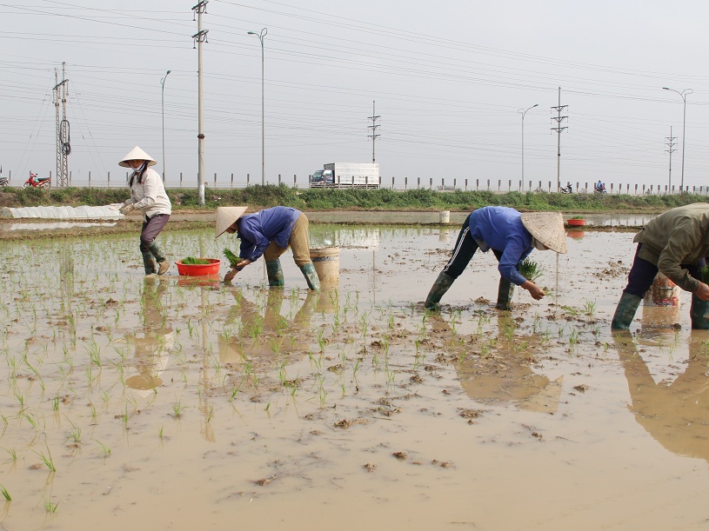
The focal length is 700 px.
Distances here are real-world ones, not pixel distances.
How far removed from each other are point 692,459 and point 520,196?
127 feet

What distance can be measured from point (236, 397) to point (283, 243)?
3.43m

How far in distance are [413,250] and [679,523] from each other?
9.94m

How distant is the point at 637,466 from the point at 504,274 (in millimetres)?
2715

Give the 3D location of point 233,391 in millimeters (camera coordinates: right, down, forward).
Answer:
(-635, 662, 3689)

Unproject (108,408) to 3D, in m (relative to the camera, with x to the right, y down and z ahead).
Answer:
(-1.22, 0.70, 3.48)

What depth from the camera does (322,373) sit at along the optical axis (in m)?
4.12

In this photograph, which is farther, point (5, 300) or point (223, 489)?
point (5, 300)

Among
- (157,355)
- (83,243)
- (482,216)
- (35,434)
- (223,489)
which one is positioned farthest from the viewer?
(83,243)

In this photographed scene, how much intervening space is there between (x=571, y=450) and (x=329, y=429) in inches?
41.6

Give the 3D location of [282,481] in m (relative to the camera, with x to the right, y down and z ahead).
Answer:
(-0.27, 0.82, 2.66)

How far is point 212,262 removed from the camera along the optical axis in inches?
312

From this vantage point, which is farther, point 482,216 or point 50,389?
point 482,216

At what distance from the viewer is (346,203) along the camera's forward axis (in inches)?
1364

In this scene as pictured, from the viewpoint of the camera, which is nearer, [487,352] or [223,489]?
[223,489]

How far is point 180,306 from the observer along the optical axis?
20.7ft

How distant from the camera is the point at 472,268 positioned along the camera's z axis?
9462mm

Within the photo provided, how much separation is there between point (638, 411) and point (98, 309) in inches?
177

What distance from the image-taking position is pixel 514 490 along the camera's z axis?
2.60m

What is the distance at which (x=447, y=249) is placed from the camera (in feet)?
40.5

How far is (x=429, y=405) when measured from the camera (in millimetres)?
3538

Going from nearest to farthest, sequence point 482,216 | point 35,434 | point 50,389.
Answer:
1. point 35,434
2. point 50,389
3. point 482,216

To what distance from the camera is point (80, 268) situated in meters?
9.00
